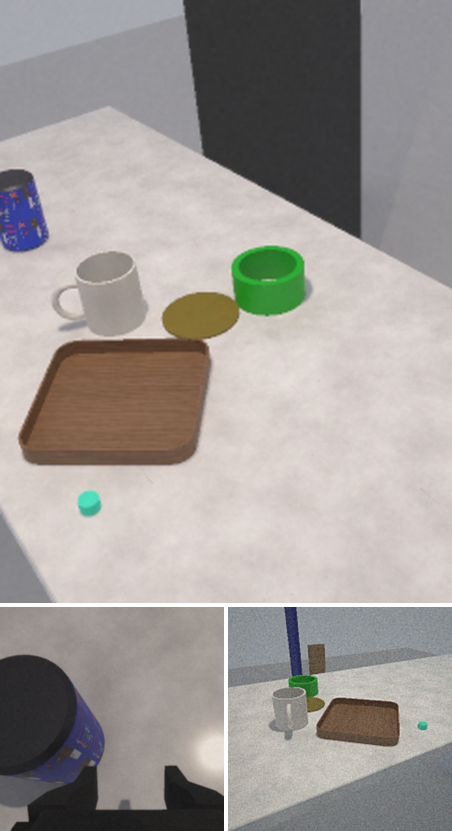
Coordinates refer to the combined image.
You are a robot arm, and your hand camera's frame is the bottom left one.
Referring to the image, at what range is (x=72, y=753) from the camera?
0.532 feet

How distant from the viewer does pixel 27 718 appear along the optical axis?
5.73 inches

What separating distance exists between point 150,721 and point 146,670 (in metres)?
0.056

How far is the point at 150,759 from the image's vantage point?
23.8 centimetres

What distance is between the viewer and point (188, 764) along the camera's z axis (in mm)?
232

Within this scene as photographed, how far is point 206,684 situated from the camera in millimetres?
252

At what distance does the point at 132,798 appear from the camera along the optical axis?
0.756 feet

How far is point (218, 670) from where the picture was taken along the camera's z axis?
0.255 meters

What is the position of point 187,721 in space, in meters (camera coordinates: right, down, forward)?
(0.073, 0.003, 0.244)

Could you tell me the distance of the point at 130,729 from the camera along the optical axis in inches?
9.81

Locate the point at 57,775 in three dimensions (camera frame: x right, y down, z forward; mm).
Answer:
(-37, 39, 179)

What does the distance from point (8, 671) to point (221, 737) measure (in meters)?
0.188
